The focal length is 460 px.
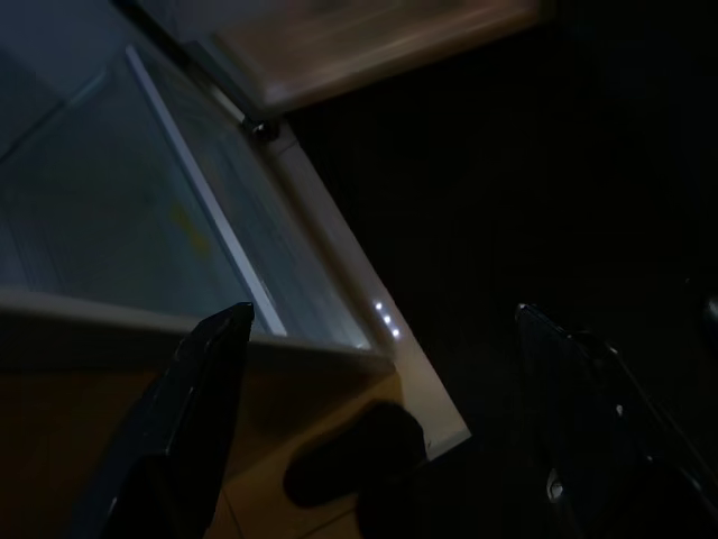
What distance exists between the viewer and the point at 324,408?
660 millimetres

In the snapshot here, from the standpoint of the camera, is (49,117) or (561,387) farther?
(49,117)

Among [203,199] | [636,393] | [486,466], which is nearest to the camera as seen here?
[636,393]

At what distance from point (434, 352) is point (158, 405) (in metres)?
0.618

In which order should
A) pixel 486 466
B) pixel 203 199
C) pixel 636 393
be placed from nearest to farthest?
pixel 636 393 → pixel 203 199 → pixel 486 466

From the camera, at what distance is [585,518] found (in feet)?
0.261

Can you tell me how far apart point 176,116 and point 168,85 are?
0.247ft

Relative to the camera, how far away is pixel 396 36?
69.7cm

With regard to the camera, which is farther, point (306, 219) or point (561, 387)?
point (306, 219)

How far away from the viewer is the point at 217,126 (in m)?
0.663

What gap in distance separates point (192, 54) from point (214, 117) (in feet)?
0.323

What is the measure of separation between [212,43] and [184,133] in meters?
0.207

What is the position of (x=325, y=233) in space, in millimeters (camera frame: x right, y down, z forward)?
(-59, -56, 734)

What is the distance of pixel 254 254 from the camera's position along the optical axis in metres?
0.436

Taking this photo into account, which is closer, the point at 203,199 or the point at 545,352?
the point at 545,352

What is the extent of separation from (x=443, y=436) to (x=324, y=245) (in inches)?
13.11

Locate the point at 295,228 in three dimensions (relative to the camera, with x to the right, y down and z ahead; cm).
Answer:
(-9.8, -5.7, 66.8)

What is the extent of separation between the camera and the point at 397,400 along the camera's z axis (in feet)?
2.189

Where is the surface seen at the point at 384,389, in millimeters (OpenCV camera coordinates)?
(32, 179, 676)

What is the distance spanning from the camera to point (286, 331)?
0.384m

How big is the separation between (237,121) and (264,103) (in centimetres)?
5.3

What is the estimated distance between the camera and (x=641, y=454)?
0.065 meters

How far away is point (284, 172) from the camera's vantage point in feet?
2.519
